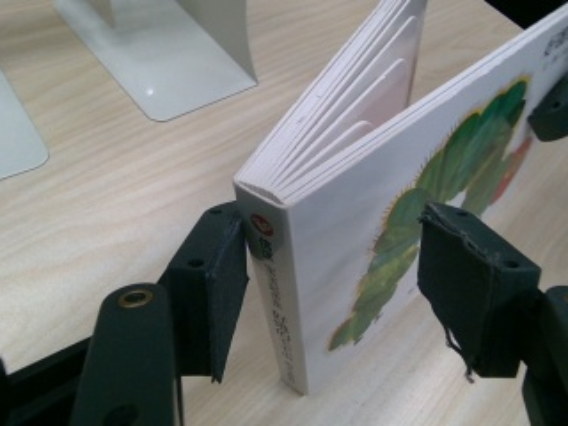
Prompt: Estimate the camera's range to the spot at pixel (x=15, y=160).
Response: Approximately 21.2 cm.

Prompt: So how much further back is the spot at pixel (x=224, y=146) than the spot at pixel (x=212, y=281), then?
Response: Approximately 17.6 cm.

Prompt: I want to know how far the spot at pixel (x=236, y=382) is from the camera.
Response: Approximately 17.8 cm.

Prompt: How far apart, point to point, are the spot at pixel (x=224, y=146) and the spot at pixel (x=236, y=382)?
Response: Approximately 14.1 cm.

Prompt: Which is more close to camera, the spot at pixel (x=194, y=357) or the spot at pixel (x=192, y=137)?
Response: The spot at pixel (x=194, y=357).

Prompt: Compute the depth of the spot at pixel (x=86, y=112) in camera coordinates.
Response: Approximately 23.9 cm.

